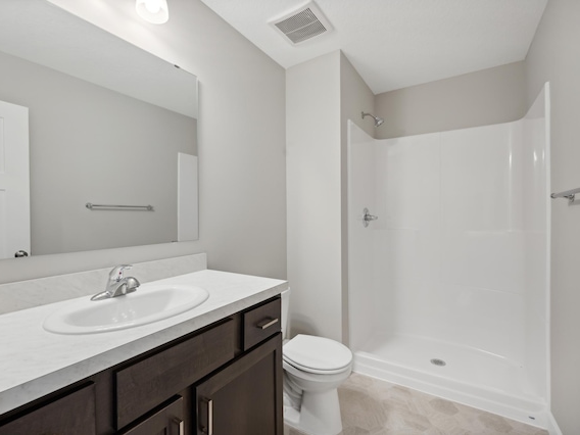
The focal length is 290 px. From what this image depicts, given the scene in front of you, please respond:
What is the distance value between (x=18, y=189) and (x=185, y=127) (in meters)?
0.76

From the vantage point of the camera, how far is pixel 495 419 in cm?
173

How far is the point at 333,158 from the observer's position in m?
2.14

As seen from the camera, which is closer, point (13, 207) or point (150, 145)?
point (13, 207)

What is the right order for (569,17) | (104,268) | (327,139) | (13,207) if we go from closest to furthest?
(13,207) < (104,268) < (569,17) < (327,139)

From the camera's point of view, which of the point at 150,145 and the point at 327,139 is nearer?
the point at 150,145

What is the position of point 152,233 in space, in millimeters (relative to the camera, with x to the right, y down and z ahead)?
(-647, 74, 1344)

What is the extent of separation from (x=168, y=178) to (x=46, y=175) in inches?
19.5

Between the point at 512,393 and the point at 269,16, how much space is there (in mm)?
2709

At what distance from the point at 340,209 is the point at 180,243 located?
1.14m

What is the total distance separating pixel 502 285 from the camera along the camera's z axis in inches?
93.9

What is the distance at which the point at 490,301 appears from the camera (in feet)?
7.96

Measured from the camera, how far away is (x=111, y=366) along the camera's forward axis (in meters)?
0.64

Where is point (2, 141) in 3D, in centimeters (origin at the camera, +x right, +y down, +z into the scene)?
(-91, -24, 89)

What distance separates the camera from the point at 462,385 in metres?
1.89

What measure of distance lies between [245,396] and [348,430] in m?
0.95

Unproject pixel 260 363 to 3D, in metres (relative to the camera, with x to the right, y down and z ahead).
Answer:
(-0.11, 0.56, 1.11)

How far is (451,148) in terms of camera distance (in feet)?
8.39

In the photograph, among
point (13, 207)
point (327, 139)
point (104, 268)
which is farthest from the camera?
point (327, 139)

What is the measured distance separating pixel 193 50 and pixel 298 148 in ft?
3.30

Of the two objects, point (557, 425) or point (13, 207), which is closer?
point (13, 207)

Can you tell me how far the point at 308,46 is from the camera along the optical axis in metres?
2.05

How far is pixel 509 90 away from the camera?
241 cm
